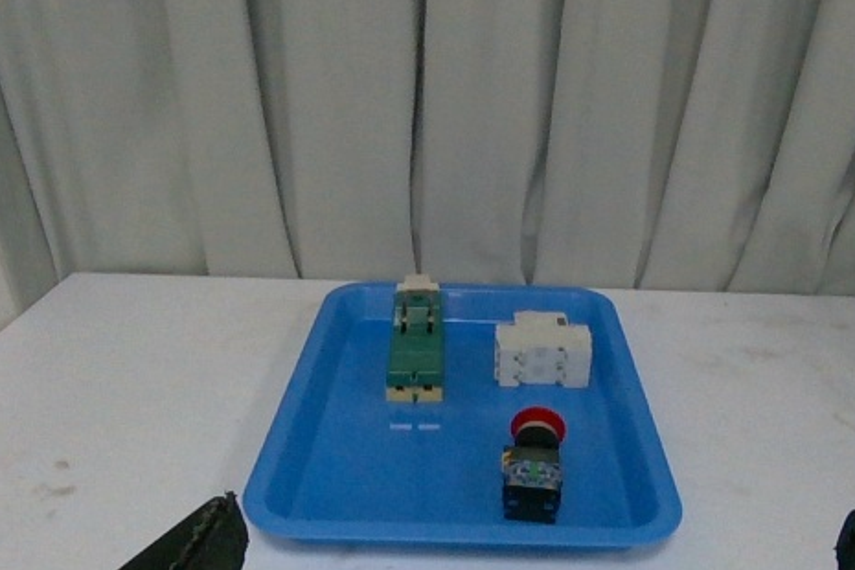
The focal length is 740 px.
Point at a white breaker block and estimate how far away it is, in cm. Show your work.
Position in the image: (537, 352)
Opposite edges: (495, 348), (590, 350)
Apparent span = √((590 − 495)² + (350 − 348)²) = 95 px
Actual span ≈ 7.5 cm
Distance = focal length × actual span ÷ apparent span = 740 × 7.5 ÷ 95 = 58.4 cm
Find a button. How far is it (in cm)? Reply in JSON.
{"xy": [535, 466], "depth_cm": 45.8}
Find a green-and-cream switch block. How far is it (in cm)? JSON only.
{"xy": [412, 352], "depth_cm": 57.8}
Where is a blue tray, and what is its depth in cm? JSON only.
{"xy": [326, 486], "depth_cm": 48.8}
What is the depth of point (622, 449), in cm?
50.8
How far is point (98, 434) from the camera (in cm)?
53.6
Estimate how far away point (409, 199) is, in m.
0.704
